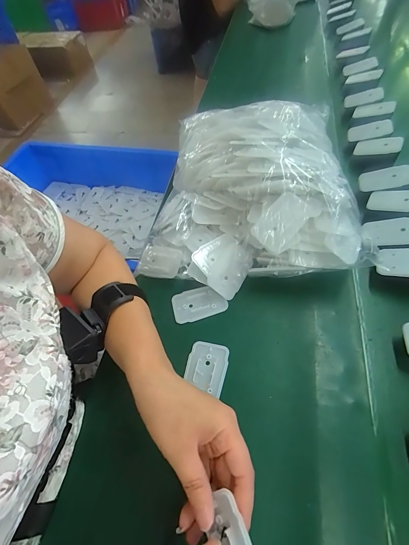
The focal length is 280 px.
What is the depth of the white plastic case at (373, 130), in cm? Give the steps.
Edges: (347, 135), (393, 126)
Actual span ~ 8.3 cm
Span in pixels = sqrt((393 - 347)**2 + (135 - 126)**2) = 47 px
Depth = focal length * actual span / span in pixels = 280 * 8.3 / 47 = 49.4 cm
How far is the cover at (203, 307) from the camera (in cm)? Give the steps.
Edges: (174, 318), (228, 302)
Actual span ~ 7.3 cm
Span in pixels = sqrt((228 - 174)**2 + (318 - 302)**2) = 56 px
Depth = focal length * actual span / span in pixels = 280 * 7.3 / 56 = 36.5 cm
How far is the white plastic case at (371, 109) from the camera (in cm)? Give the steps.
Edges: (352, 114), (396, 106)
Actual span ~ 8.4 cm
Span in pixels = sqrt((396 - 352)**2 + (114 - 106)**2) = 45 px
Depth = focal length * actual span / span in pixels = 280 * 8.4 / 45 = 52.3 cm
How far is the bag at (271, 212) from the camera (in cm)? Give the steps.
Edges: (140, 257), (376, 257)
Actual span ~ 34.8 cm
Span in pixels = 376 - 140 = 236 px
Depth = focal length * actual span / span in pixels = 280 * 34.8 / 236 = 41.3 cm
